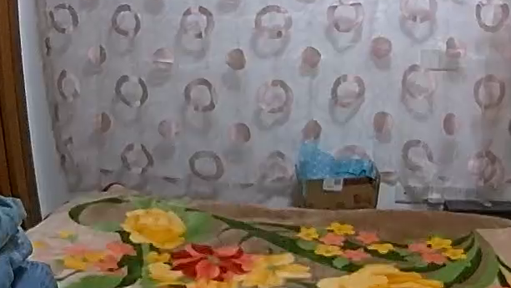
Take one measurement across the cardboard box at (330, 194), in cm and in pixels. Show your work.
Physical size ≈ 33.5 cm
Edge pixels: (296, 196), (377, 192)
Size in pixels = sqrt((377 - 296)^2 + (196 - 192)^2) = 81 px
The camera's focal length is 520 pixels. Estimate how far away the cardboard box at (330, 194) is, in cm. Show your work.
Depth = focal length * physical size / size in pixels = 520 * 33.5 / 81 = 215.1 cm
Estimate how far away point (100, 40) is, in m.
2.35
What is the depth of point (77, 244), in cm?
132.8
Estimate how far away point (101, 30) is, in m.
2.34
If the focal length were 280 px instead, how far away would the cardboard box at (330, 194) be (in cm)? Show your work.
Depth = focal length * physical size / size in pixels = 280 * 33.5 / 81 = 115.8 cm
